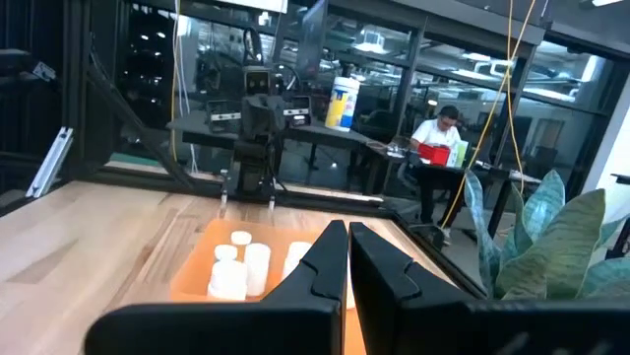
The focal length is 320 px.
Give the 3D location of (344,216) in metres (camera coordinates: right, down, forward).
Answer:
(0.057, 0.092, 0.777)

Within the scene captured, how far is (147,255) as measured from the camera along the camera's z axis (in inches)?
18.00

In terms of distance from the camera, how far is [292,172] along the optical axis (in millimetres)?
3454

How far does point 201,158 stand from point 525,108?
400.1 cm

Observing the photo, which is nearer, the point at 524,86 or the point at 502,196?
the point at 502,196

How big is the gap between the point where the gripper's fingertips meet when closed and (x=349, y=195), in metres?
0.824

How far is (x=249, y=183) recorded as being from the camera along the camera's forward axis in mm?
749

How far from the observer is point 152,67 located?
3216 millimetres

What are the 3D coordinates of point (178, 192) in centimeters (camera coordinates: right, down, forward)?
(-31.9, 3.2, 71.5)

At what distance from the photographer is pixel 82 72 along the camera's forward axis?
62.3cm

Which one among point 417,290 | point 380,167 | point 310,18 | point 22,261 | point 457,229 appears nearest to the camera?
point 417,290

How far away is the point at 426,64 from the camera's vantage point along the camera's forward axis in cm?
361.8

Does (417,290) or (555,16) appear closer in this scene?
(417,290)

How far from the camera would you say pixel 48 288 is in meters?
0.358

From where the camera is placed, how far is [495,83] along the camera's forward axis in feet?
12.263

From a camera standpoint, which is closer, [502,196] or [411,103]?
[502,196]

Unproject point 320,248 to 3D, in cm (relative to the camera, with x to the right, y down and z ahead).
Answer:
(0.0, 1.8, 8.2)

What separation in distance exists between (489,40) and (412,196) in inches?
78.58

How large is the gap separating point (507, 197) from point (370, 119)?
5.314ft

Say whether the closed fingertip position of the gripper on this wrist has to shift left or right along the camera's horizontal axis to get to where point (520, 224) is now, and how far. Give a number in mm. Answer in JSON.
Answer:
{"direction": "right", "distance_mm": 177}

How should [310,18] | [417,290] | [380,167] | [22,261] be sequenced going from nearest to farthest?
[417,290]
[22,261]
[310,18]
[380,167]

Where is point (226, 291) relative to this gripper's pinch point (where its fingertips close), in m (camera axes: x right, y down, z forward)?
(-0.106, 0.096, 0.215)

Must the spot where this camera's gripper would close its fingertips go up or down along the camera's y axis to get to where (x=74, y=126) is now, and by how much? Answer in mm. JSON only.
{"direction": "up", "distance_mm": 124}

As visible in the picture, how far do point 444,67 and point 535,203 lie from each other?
3755 millimetres

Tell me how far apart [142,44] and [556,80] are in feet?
15.392

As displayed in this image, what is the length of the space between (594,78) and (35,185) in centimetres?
518.1

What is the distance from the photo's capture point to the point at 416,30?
3.514m
